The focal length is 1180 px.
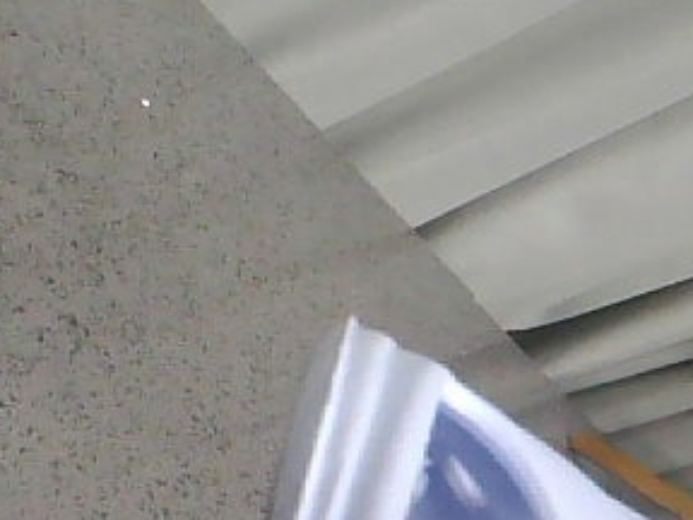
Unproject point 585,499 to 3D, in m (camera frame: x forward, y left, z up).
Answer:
(0.151, -0.030, -0.030)

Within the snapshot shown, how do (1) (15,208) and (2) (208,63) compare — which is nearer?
(1) (15,208)

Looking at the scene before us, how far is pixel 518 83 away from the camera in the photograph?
737mm

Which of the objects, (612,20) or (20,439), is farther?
(612,20)

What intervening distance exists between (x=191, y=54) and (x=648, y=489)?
554 millimetres

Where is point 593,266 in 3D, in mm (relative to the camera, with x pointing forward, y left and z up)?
(878, -181, -5)

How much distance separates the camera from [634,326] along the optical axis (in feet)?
3.31

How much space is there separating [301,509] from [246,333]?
1.475ft

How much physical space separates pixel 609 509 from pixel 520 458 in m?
0.02

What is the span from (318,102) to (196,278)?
0.706 feet

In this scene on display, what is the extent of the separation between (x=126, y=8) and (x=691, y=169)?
1.397 feet

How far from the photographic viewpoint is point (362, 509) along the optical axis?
108 millimetres

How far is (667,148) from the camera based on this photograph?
31.73 inches

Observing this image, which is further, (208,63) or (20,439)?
(208,63)

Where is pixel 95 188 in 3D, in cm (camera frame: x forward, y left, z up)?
(47.8, 10.2, 2.9)

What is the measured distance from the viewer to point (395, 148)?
0.77 meters

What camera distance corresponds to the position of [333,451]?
11.2 cm

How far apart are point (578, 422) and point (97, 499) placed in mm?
724

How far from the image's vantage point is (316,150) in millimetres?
713

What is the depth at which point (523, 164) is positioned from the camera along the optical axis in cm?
78.2

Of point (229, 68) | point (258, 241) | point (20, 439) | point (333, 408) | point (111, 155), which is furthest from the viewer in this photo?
point (229, 68)

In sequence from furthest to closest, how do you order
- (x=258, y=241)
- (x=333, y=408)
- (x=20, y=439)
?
(x=258, y=241) → (x=20, y=439) → (x=333, y=408)

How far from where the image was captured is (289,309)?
606 mm
